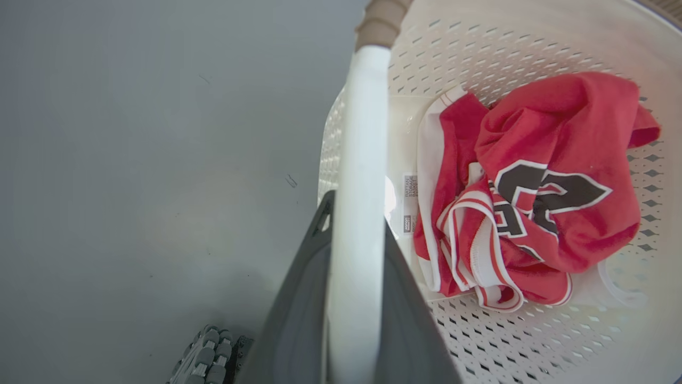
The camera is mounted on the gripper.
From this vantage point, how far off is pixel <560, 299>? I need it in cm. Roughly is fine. 20 centimetres
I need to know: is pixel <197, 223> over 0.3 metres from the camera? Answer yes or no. no
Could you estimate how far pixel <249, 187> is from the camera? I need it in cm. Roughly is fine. 23 centimetres
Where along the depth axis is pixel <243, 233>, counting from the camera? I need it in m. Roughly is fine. 0.23 metres
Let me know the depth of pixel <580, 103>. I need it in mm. 136 millimetres
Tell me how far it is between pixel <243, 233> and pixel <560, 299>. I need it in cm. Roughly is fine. 27 centimetres
